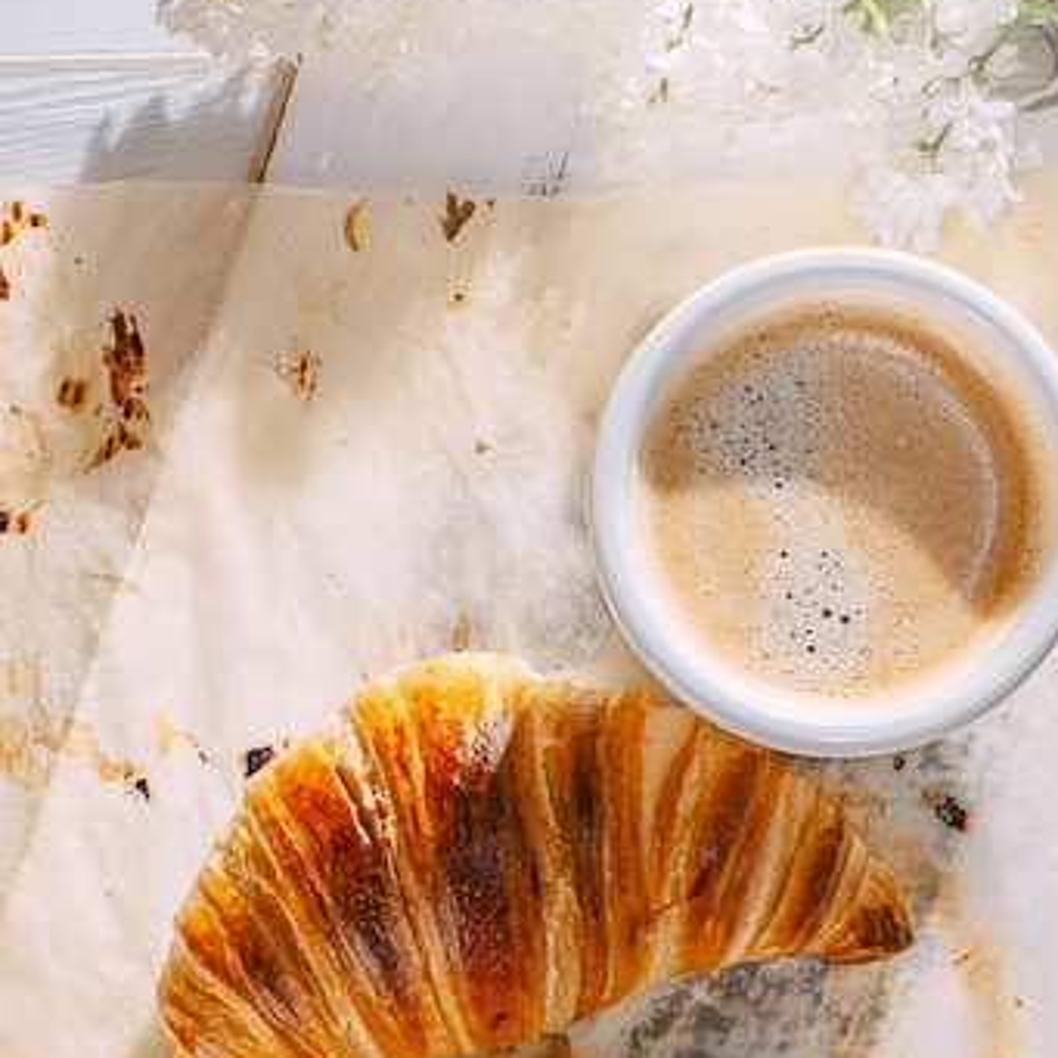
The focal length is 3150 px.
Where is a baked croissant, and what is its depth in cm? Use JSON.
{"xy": [494, 879], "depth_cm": 54.2}
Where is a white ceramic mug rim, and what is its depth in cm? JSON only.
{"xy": [833, 712], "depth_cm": 54.3}
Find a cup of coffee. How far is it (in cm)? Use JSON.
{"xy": [851, 497], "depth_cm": 54.9}
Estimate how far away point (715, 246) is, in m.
0.580
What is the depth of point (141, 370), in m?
0.576
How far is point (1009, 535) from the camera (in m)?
0.551
